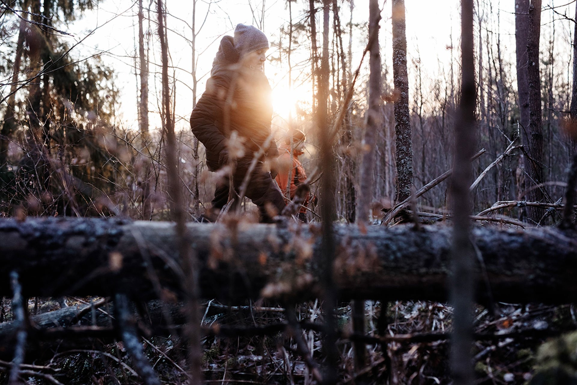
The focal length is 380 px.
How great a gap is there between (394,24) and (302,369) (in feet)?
11.4

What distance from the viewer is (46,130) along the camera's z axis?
6043 mm

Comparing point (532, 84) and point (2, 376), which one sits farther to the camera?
point (532, 84)

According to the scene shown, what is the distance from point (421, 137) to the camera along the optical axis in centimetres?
1298

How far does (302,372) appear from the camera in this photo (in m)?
2.52

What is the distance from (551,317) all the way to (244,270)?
1.60 meters

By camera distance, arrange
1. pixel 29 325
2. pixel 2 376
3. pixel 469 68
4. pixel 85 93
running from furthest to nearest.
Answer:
pixel 85 93 > pixel 2 376 > pixel 29 325 > pixel 469 68

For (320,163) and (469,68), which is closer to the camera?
(469,68)

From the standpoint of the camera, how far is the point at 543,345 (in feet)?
5.41

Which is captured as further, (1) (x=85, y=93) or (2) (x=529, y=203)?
(1) (x=85, y=93)

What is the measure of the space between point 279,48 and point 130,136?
2.76m

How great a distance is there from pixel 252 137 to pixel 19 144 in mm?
2679

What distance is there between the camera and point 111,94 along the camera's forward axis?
8102mm

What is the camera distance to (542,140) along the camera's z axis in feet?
17.4

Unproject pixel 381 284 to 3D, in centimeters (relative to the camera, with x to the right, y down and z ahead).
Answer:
(40, 39, 162)

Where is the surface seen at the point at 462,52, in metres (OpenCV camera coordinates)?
(0.55, -0.44, 1.21)

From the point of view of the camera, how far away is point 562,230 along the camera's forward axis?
1694mm

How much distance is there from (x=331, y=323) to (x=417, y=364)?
1.09 m

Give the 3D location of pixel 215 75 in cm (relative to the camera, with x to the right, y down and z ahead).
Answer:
(-64, -102, 333)

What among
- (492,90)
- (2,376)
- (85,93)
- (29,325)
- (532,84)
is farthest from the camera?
(492,90)

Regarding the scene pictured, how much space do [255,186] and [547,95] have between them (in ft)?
56.0

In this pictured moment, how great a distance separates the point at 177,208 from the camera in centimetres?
117

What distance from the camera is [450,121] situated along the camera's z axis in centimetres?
1076
